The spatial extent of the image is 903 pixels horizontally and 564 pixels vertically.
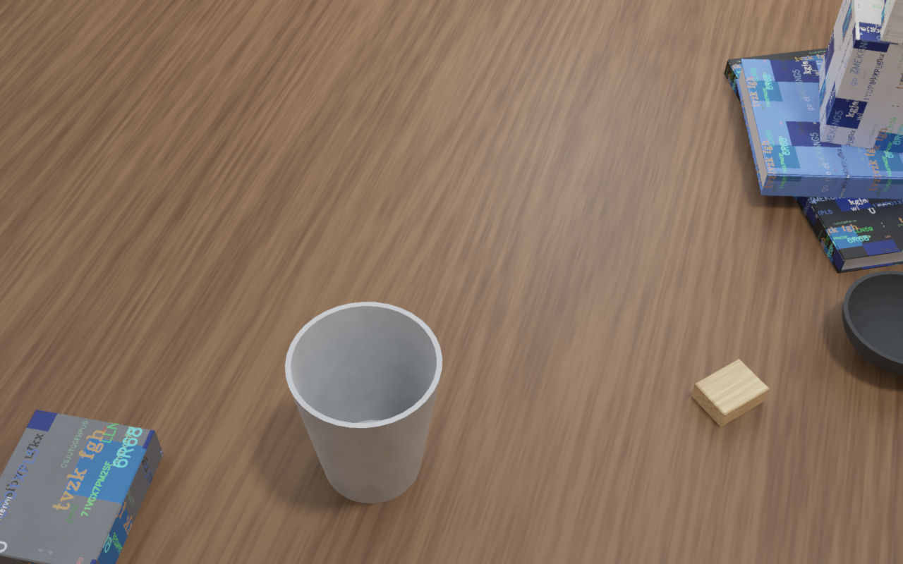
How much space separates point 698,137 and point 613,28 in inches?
6.15

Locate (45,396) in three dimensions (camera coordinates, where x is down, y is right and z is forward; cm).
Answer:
(7.5, -26.4, 70.3)

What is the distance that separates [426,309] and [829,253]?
298 mm

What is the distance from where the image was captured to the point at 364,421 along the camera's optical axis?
687 mm

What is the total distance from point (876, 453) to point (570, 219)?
0.27m

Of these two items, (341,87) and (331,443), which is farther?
(341,87)

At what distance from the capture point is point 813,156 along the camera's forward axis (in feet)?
2.65

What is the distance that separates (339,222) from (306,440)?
0.632 ft

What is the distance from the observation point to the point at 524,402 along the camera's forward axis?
0.70 m

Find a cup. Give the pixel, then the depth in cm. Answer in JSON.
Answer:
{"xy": [366, 385], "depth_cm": 66.7}

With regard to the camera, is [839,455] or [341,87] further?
[341,87]

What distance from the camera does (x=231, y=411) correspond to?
697 mm

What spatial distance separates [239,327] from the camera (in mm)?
742

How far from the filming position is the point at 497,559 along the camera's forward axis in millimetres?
630

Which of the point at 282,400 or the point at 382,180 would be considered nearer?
the point at 282,400

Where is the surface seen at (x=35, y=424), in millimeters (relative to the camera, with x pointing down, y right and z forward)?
(86, -253, 656)

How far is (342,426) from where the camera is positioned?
569 mm

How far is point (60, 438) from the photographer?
0.65 metres
